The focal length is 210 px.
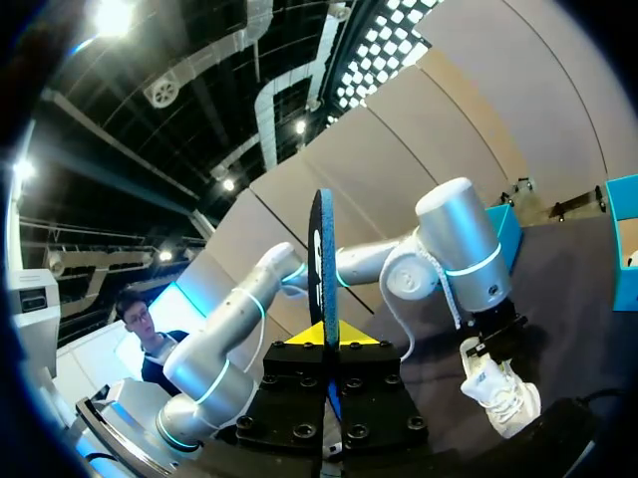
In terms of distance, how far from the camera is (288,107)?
16.880 ft

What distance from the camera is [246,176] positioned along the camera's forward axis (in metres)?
5.91

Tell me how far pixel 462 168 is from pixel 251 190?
206.7 cm

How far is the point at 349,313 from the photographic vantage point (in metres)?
1.79

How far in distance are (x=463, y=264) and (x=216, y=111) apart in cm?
552.9

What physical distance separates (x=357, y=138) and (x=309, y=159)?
19.98 inches

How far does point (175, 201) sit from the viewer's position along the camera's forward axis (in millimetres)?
4736

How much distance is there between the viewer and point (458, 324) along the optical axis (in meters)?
0.29

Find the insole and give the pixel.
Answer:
(326, 259)

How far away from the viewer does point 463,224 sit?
222 mm

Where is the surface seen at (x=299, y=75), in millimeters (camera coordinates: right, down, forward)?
(-841, -4245, 3939)

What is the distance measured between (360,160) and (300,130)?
4890 mm

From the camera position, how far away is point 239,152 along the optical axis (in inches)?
201.31

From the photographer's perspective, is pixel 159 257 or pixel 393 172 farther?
pixel 159 257

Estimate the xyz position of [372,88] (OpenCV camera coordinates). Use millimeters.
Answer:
(974, -3906, 4104)

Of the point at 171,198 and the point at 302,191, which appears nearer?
the point at 302,191

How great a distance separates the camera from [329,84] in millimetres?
4651

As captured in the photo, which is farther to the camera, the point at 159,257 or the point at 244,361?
the point at 159,257
